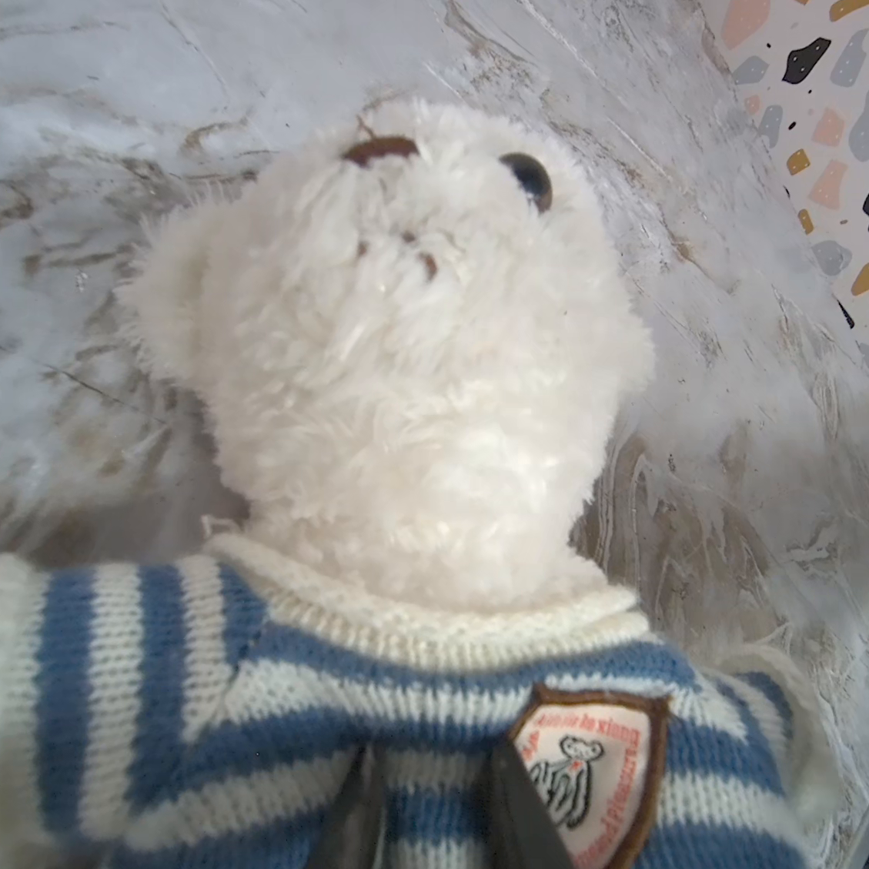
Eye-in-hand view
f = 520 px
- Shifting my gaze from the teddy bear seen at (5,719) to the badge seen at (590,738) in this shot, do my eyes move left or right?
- right
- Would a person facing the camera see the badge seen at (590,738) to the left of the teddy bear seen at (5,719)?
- yes
